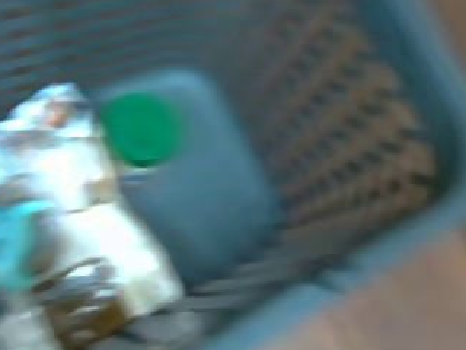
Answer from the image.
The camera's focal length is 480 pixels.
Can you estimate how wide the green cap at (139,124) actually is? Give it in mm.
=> 68 millimetres.
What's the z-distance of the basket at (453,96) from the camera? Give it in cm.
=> 31.8 centimetres.
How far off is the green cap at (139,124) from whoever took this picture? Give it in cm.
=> 41.8 centimetres.
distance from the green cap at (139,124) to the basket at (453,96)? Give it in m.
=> 0.255 metres.
